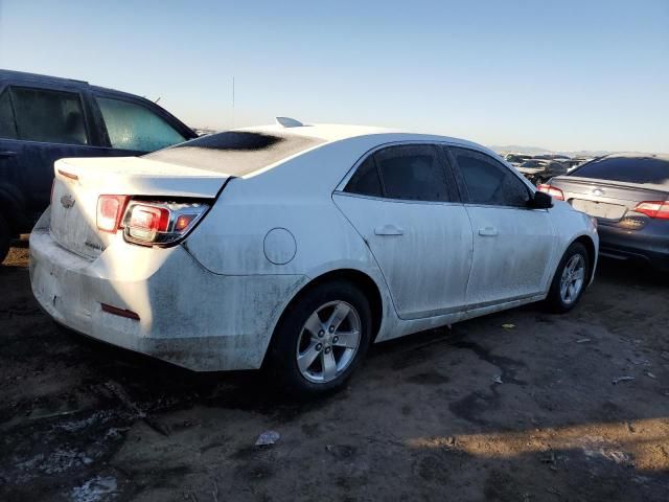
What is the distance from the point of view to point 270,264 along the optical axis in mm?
2576

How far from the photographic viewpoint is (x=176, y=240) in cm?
238

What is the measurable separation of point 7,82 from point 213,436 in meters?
3.74

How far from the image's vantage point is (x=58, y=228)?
2912 millimetres

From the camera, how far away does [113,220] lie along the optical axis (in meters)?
2.48

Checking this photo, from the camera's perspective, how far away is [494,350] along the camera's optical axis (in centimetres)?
401

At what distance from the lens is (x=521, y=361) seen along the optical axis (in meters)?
3.85

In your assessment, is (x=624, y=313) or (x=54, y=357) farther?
(x=624, y=313)

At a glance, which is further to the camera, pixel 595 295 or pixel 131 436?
pixel 595 295

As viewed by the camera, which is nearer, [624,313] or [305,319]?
[305,319]

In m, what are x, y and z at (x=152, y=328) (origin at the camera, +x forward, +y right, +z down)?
(2.39, -0.81, 0.34)

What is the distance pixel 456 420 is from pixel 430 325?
768 mm

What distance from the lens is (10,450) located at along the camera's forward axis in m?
2.39

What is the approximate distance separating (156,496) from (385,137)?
7.61 ft

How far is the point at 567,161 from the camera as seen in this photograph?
925 inches

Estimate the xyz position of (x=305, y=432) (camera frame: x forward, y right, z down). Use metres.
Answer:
(2.71, -0.14, 0.91)

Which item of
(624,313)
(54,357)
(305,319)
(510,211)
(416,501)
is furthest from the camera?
(624,313)

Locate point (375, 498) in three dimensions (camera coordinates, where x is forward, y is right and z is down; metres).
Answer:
(2.26, 0.17, 1.03)

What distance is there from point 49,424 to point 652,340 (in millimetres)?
4472

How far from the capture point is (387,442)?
2.67 metres

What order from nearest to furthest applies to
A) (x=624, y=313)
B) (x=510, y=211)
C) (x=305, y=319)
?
(x=305, y=319) → (x=510, y=211) → (x=624, y=313)

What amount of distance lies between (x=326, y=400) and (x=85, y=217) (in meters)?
1.60

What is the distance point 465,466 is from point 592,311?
10.9 ft
